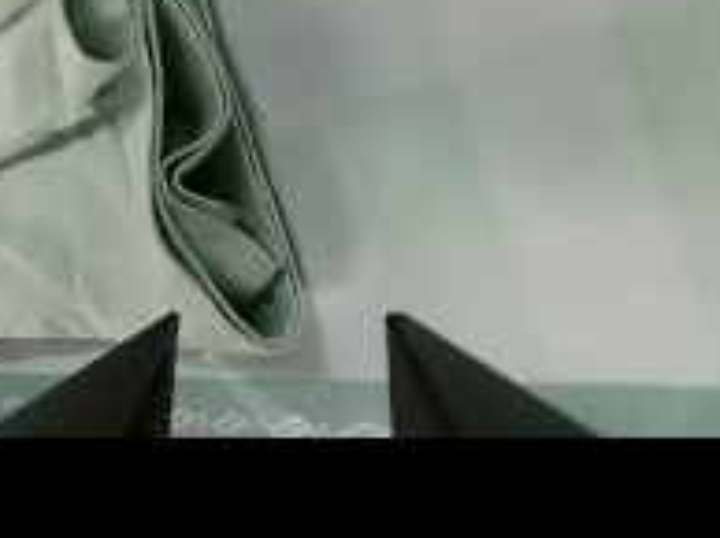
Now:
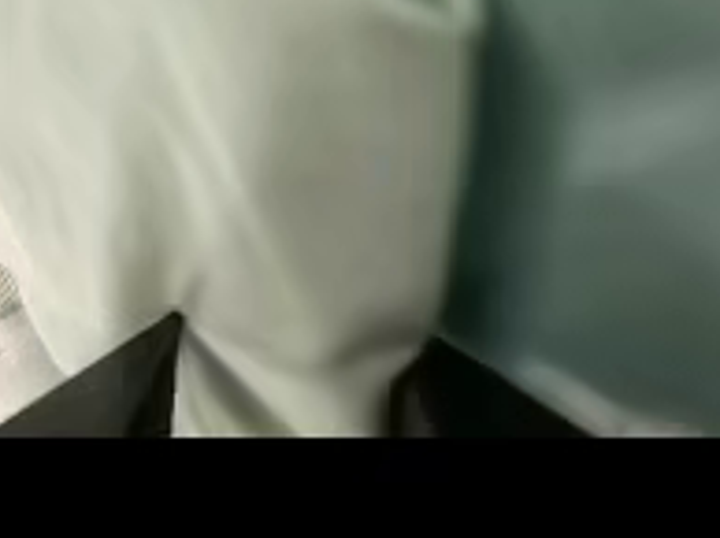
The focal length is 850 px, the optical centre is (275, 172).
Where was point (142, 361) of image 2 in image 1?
on the gripper
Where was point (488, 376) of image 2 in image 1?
on the gripper
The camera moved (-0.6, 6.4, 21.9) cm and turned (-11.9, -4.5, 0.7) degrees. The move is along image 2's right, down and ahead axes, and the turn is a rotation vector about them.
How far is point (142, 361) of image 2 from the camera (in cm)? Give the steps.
Same point in image 1: it moves with the camera, so can't triangulate
Depth: about 16.2 cm
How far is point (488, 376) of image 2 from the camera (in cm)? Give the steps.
Same point in image 1: it moves with the camera, so can't triangulate
Depth: about 15.2 cm
